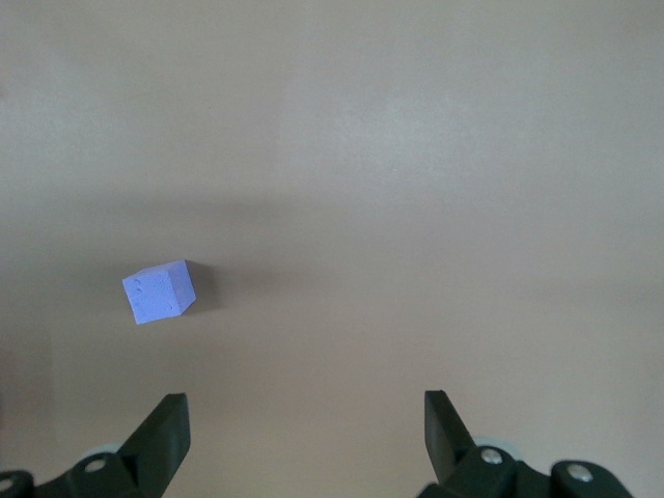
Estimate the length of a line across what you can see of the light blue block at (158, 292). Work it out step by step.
Actual size: about 7.7 cm
Opposite edges: (130, 301), (191, 283)
Apparent size = sqrt((191 - 130)^2 + (301 - 283)^2) = 64 px
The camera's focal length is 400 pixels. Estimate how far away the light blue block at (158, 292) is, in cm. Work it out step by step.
Depth = focal length * actual size / apparent size = 400 * 7.7 / 64 = 48.1 cm
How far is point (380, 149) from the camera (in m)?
0.53
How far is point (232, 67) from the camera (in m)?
0.50
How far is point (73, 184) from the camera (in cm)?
53.0
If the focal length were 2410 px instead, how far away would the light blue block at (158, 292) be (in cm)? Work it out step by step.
Depth = focal length * actual size / apparent size = 2410 * 7.7 / 64 = 290.0 cm
